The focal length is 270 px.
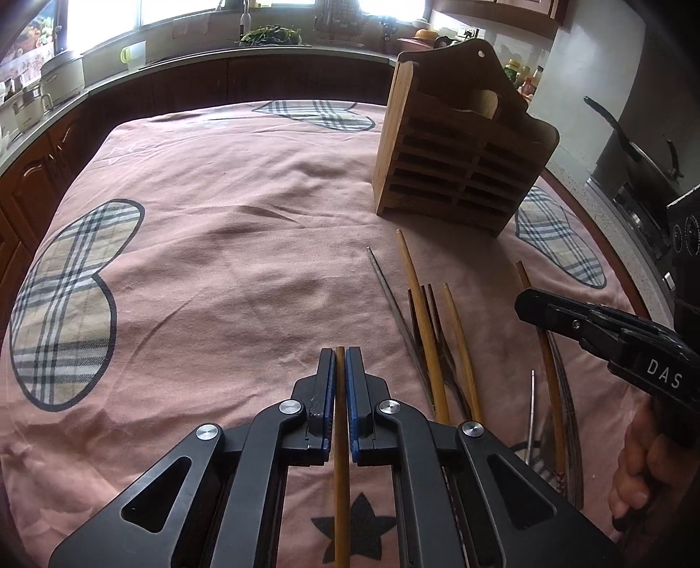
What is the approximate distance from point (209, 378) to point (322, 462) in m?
0.093

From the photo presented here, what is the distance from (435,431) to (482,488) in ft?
0.096

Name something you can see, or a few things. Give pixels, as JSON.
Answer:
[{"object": "pale grey countertop", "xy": [219, 54]}]

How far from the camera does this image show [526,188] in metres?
0.199

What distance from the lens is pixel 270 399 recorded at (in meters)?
0.132

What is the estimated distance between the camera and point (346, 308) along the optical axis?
17.5cm

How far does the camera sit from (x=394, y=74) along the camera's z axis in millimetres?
181

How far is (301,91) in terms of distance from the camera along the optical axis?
98.2cm

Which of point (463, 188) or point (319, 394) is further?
point (463, 188)

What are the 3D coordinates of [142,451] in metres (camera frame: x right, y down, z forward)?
(-0.105, 0.089, 0.097)

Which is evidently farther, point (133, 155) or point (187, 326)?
point (133, 155)

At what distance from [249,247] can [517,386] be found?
223 mm

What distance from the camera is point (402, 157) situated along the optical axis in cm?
19.2

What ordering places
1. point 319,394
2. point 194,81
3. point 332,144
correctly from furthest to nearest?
point 194,81 > point 332,144 > point 319,394

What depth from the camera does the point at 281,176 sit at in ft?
0.810

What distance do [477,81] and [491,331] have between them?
0.223 meters

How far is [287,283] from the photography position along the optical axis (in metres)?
0.178

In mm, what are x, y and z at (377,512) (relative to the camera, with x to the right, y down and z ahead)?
(21, 118, 103)
